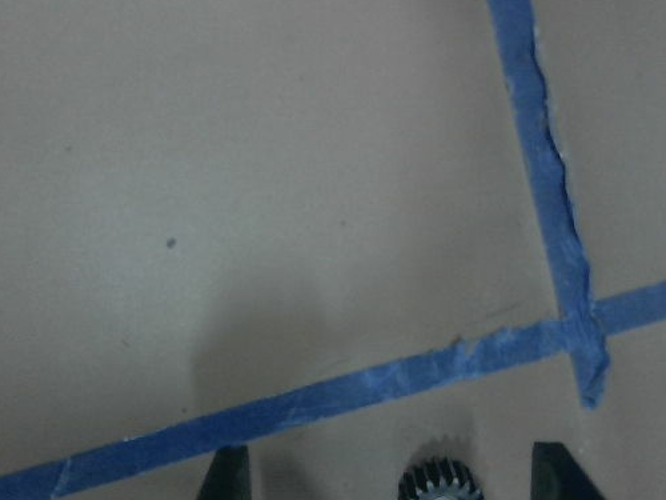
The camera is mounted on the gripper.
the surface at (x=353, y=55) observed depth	15 centimeters
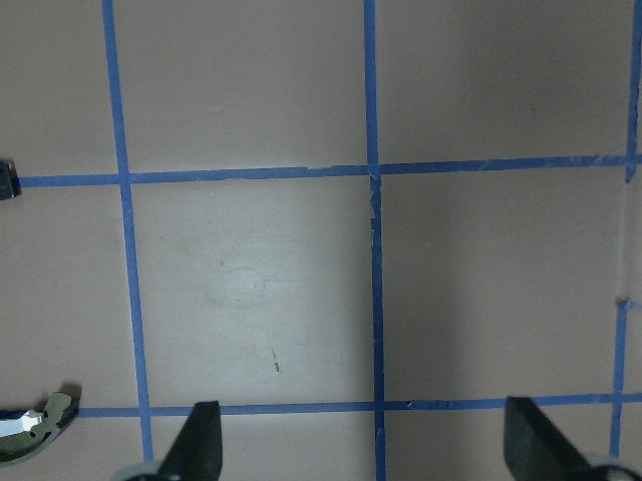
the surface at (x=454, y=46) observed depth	43 centimeters
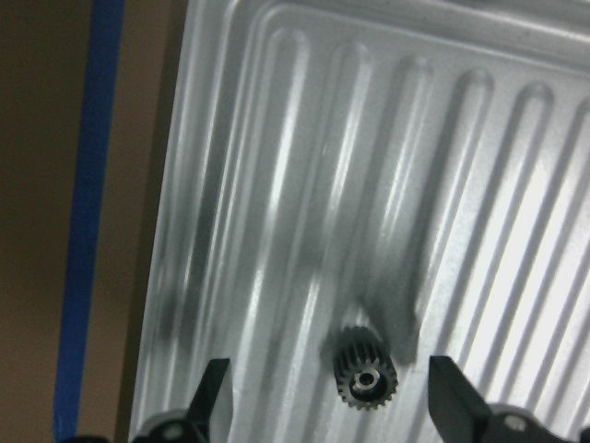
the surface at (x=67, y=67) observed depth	14 centimeters
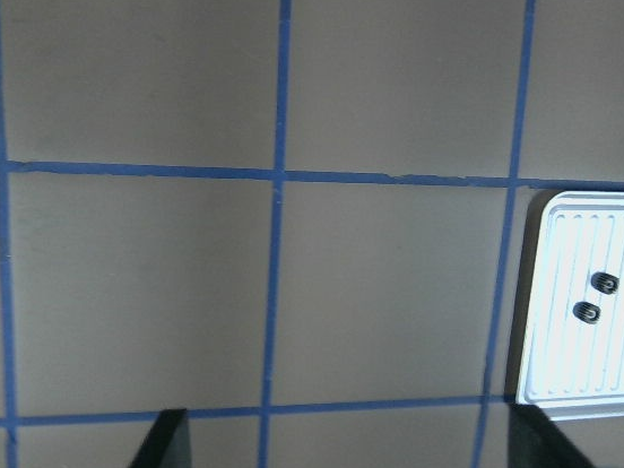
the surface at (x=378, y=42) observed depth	48 centimeters
